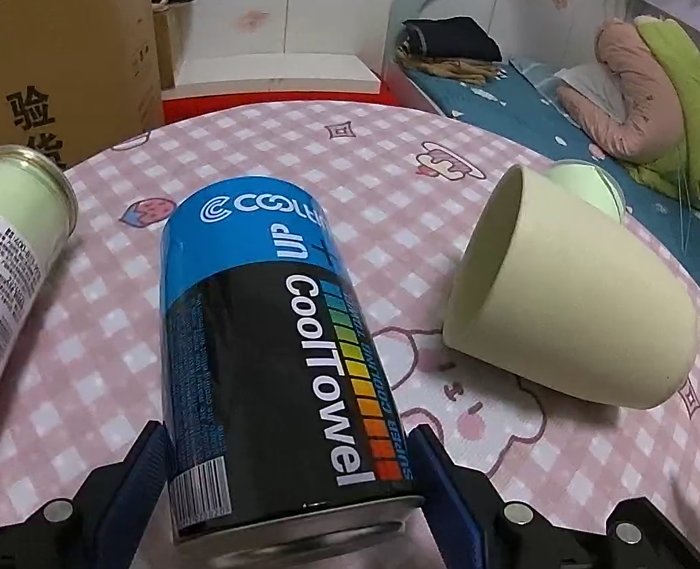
Question: Distance of the CoolTowel can at <268, 361> from the lens in meters?
Answer: 0.089

Question: Please estimate how far the point at <290, 334> lies from the CoolTowel can at <268, 361>. (Unit: meters)
Answer: 0.009

Question: For the log: distance between the point at <627, 439> and the point at <522, 180> in meters?
Answer: 0.135

Question: Could you check if the point at <73, 105> is closer to the camera than 2 meters? Reply YES or NO.
Answer: YES

Question: How far does the camera sit from the point at <522, 180> in meters?
Answer: 0.134

Question: Which lies at the greater depth: the point at <290, 334> or the point at <344, 184>?
Answer: point at <344, 184>

